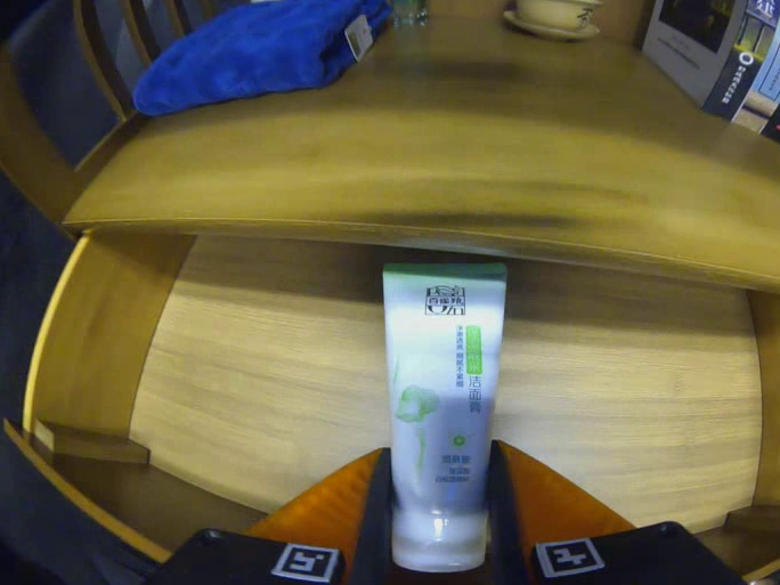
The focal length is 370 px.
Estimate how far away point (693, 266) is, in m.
0.133
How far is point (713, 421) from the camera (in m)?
0.221
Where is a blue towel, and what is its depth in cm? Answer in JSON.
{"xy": [270, 47], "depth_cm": 15.2}
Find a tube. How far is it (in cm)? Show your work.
Pixel: (443, 298)
Edges: (391, 417), (489, 417)
Apparent span = 489 - 391 = 98 px
True span ≈ 3.3 cm
Distance from the camera = focal length × true span / apparent span = 370 × 3.3 / 98 = 12.5 cm
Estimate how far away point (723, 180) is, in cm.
15.7
